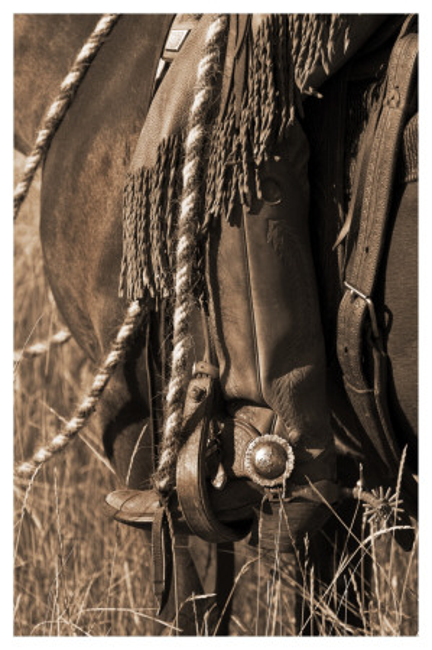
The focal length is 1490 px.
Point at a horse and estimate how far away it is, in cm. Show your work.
Pixel: (98, 231)
Edges: (29, 19), (376, 483)
Apparent size = √((376 - 29)² + (483 - 19)²) = 579 px
Real size ≈ 71.8 cm
Depth = focal length · real size / apparent size = 1490 · 71.8 / 579 = 184.8 cm
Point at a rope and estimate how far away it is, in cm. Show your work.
Pixel: (188, 250)
Edges: (162, 493), (218, 16)
Apparent size = √((218 - 162)² + (493 - 16)²) = 480 px
Real size ≈ 51.5 cm
Depth = focal length · real size / apparent size = 1490 · 51.5 / 480 = 159.9 cm
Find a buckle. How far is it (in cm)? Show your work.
Pixel: (369, 305)
Edges: (346, 280), (379, 337)
Apparent size = √((379 - 346)² + (337 - 280)²) = 66 px
Real size ≈ 7.0 cm
Depth = focal length · real size / apparent size = 1490 · 7.0 / 66 = 158.0 cm
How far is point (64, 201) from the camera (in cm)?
188.1
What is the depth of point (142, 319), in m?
1.773
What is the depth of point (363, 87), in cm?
160.8
